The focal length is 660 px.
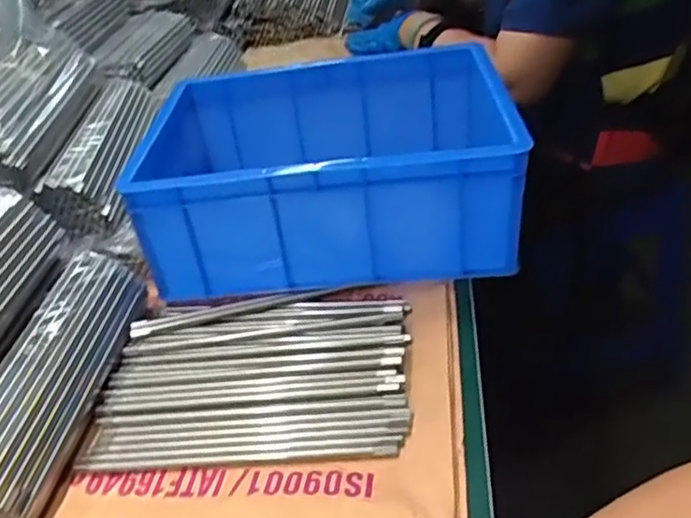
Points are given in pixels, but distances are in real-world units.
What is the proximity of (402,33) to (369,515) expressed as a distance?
2.794 ft

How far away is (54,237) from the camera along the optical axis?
0.54m

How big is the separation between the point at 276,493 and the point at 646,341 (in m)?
1.31

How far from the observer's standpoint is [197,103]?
74.3cm

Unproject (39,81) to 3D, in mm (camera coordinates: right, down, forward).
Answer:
(-303, -176, 632)

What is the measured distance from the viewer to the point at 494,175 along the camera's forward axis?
529 millimetres

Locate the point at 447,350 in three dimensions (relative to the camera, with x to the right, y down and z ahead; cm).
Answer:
(7.9, 7.1, 51.9)

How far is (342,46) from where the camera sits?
3.762 feet

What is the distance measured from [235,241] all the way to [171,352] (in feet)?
0.36

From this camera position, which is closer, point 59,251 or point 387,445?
point 387,445

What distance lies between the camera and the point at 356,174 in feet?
1.72

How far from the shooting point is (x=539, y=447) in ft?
4.97

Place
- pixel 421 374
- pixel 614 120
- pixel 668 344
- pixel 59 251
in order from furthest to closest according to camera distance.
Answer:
pixel 668 344 > pixel 614 120 > pixel 59 251 > pixel 421 374

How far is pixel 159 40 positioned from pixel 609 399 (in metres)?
1.23

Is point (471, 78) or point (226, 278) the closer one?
point (226, 278)

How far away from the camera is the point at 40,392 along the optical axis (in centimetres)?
47.0

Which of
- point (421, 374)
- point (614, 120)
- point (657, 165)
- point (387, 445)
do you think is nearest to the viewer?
point (387, 445)

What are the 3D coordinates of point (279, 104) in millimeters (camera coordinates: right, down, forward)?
(-77, -179, 756)

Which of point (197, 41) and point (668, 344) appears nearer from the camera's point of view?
point (197, 41)

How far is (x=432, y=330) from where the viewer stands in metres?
0.54

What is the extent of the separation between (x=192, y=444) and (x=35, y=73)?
41.5cm

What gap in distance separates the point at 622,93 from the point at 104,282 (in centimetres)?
82.3

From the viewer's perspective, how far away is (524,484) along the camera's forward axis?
1481 millimetres
